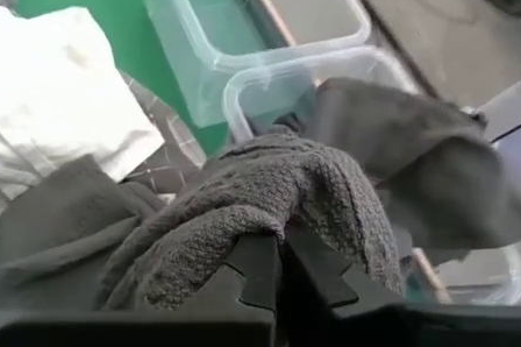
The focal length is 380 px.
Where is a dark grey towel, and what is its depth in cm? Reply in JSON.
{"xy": [419, 148], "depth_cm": 32.0}
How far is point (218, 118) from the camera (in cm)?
44.1
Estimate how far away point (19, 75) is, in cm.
30.3
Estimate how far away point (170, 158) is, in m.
0.382
